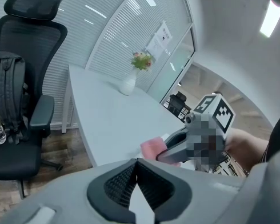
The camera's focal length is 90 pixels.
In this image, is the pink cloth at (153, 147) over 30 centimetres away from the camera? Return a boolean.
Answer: false
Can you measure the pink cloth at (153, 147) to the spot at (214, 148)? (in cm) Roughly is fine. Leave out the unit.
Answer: 13
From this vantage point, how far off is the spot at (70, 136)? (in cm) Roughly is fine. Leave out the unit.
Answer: 85
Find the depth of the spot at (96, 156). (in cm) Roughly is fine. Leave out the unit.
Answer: 15
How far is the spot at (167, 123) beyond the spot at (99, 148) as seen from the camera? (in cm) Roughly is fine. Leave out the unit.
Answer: 40
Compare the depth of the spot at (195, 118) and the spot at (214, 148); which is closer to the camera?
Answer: spot at (214, 148)
